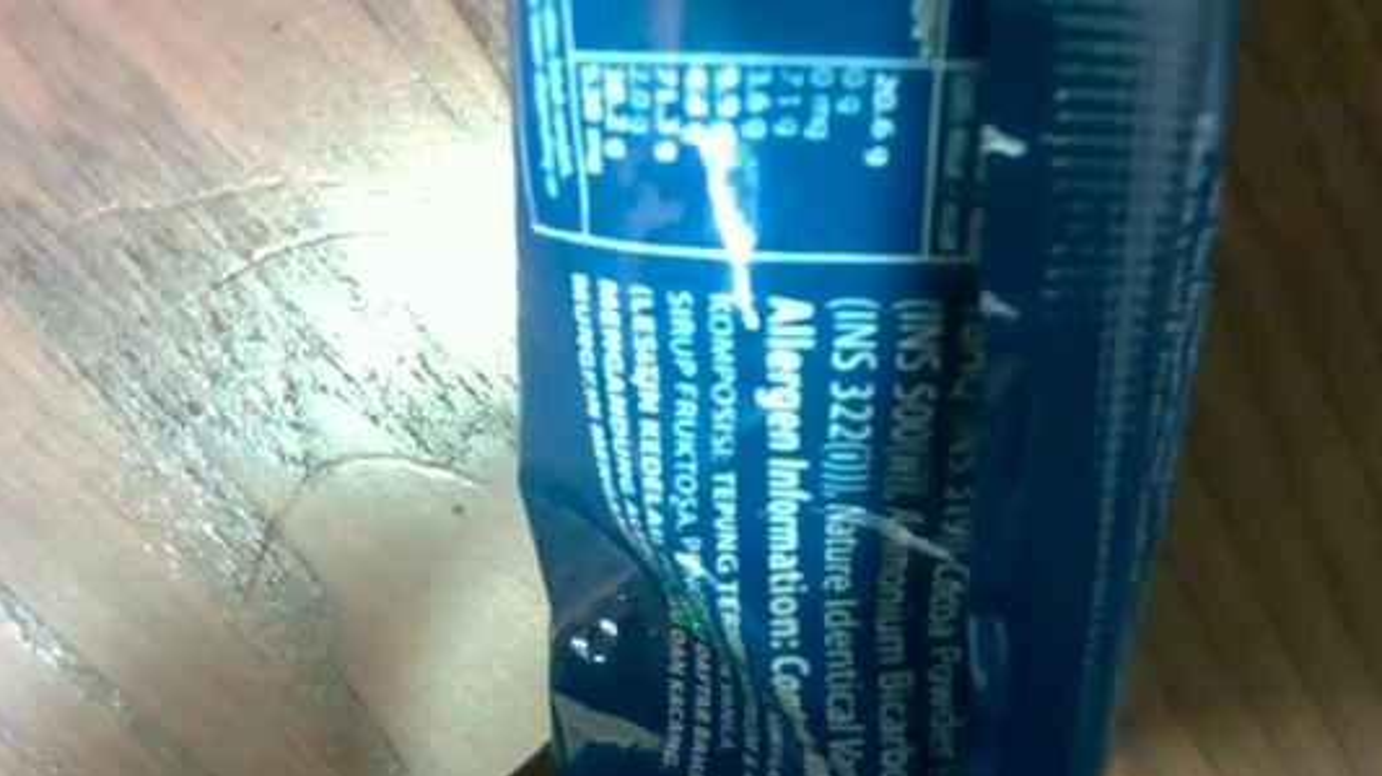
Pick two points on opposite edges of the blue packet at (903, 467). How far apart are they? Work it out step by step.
Real span ≈ 3.9 cm
Opposite edges: (522, 467), (1173, 467)
Span in pixels = 1173 − 522 = 651 px
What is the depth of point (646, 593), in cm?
5.3
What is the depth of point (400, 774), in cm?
10.3
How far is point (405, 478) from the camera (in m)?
0.088
